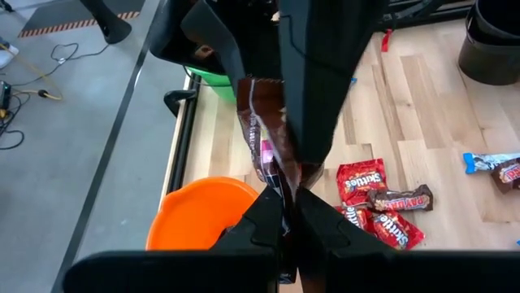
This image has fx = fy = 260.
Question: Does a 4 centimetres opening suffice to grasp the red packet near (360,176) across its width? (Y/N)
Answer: N

